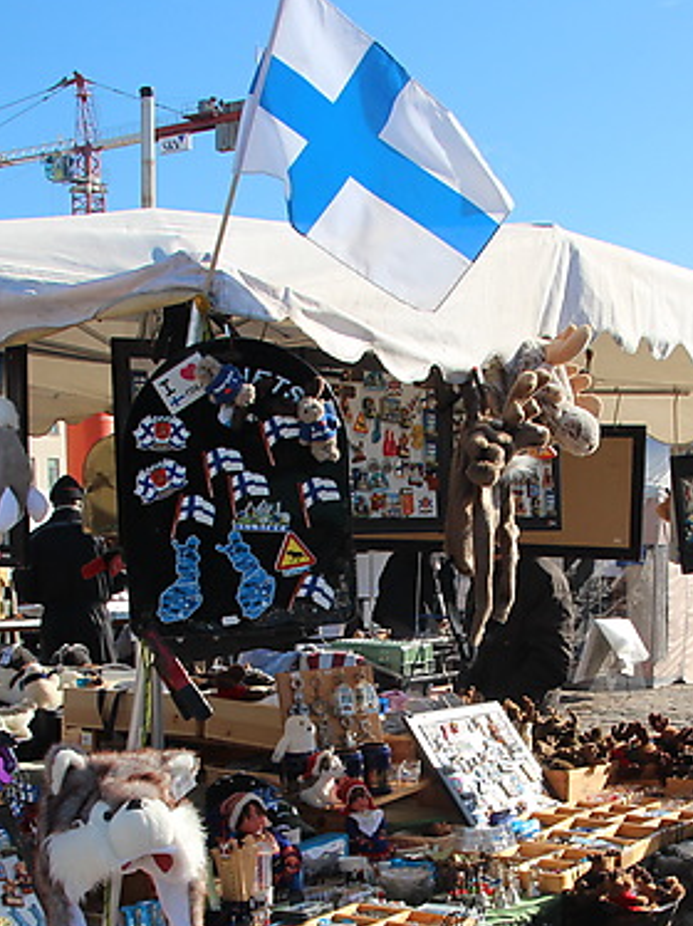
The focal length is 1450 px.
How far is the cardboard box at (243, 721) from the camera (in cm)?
578.9
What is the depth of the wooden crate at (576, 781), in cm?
605.9
